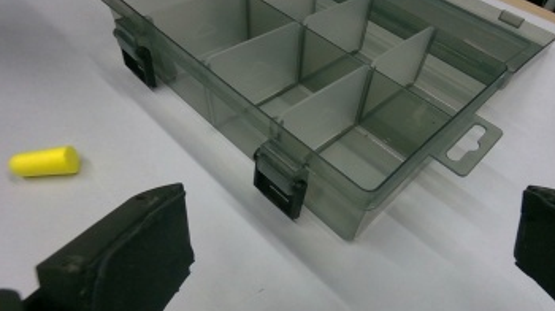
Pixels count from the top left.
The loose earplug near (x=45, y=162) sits 14.9 centimeters from the camera.
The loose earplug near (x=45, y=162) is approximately 1.3 centimeters in width.
